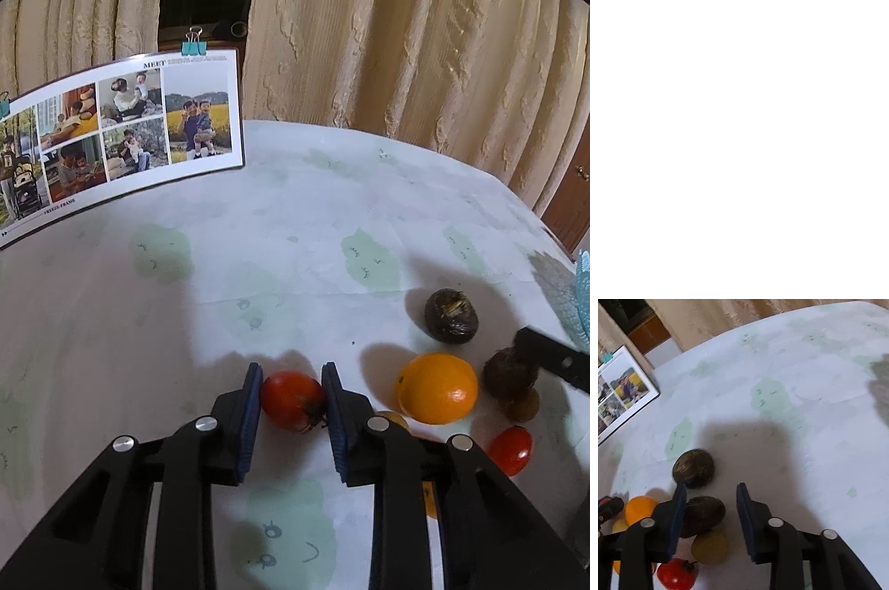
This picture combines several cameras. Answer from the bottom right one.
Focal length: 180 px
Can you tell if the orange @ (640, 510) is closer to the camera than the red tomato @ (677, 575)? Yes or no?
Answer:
no
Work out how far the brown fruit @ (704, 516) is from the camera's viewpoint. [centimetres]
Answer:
10.8
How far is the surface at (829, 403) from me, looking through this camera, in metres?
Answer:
0.168
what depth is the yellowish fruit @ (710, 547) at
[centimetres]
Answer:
10.5
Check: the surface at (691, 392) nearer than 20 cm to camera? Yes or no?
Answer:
no
